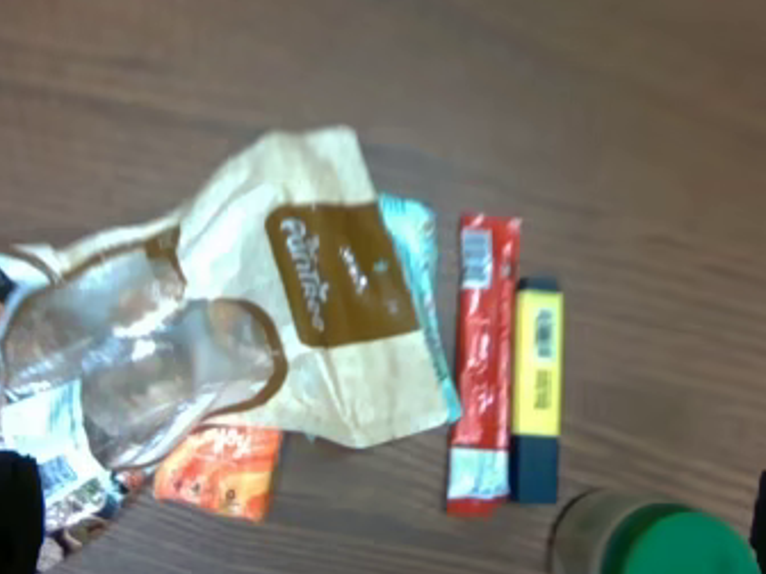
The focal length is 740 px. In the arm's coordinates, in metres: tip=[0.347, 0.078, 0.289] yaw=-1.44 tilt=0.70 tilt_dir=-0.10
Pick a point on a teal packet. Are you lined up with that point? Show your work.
Teal packet: at (406, 215)
Where the gripper would land if lowered vertically: (303, 432)
Gap right in the image ≈ 0.049 m
Gap up in the image ≈ 0.106 m
Image right, in the arm's axes = (cos(yaw), sin(yaw)) = (cos(-1.44), sin(-1.44)) = (0.130, -0.991)
Image up, in the arm's axes = (-sin(yaw), cos(yaw)) = (0.991, 0.130)
Move = gap right · image right + gap up · image up = 0.049 · (0.130, -0.991) + 0.106 · (0.991, 0.130) = (0.111, -0.035) m
Target = tip + move = (0.347, 0.078) + (0.111, -0.035) = (0.458, 0.043) m
Length of the move = √(0.111² + (-0.035)²) = 0.116 m
Lined up (within 0.02 m)? 0.116 ≥ 0.02, so no
